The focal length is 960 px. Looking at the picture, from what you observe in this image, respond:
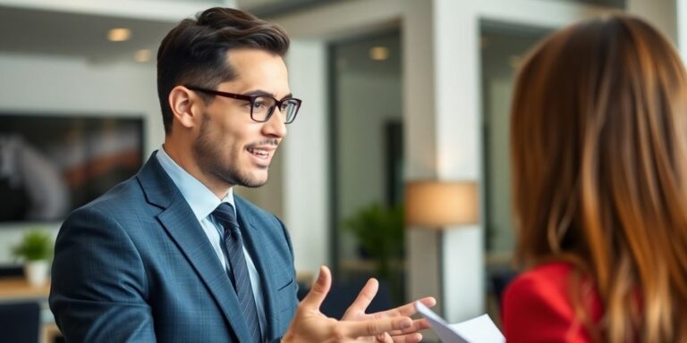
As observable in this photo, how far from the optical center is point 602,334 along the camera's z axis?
1.03m

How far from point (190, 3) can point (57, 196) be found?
3.10 m

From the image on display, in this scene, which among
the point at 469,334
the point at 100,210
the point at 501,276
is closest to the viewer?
the point at 469,334

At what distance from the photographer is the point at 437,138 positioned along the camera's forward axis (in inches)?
272

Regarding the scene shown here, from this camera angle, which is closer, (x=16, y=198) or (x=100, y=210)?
(x=100, y=210)

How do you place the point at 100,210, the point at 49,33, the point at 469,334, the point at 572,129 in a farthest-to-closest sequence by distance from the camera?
the point at 49,33 → the point at 100,210 → the point at 469,334 → the point at 572,129

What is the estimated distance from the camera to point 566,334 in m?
1.02

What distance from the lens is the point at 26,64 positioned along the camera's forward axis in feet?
29.8

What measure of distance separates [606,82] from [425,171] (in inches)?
235

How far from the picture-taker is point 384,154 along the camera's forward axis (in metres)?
8.02

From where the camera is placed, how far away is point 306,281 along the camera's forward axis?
27.1 ft

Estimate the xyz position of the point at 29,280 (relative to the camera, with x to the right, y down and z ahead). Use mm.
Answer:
(-2162, 747, 6598)

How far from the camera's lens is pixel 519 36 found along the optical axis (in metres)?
7.79

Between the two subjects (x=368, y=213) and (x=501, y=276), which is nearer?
(x=501, y=276)

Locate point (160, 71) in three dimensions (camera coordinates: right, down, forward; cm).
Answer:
(-40, -22, 212)

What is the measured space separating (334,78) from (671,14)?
10.1 feet

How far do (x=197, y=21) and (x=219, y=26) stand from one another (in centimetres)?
5

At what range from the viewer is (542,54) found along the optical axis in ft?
3.76

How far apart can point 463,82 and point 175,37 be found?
518cm

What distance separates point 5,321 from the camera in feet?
10.3

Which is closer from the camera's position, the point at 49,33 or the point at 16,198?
the point at 49,33

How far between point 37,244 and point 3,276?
1299 millimetres

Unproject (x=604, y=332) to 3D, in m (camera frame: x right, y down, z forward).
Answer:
(0.28, 0.17, 1.03)
